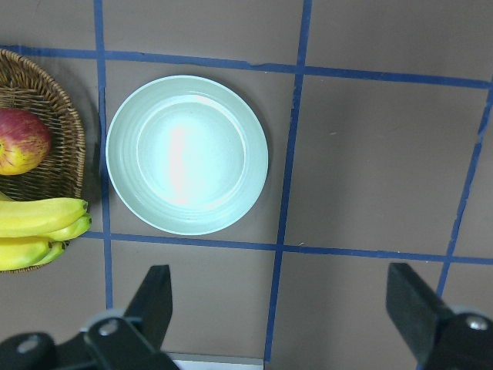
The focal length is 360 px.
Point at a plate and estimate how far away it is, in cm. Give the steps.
Pixel: (187, 156)
Edge pixels: (106, 155), (267, 155)
Size in the image = 267 - 106 = 161 px
Real size ~ 19.6 cm
Depth = focal length * real size / size in the image = 360 * 19.6 / 161 = 43.8 cm
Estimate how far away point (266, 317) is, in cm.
53.4
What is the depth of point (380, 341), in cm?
54.8
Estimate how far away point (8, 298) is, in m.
0.525
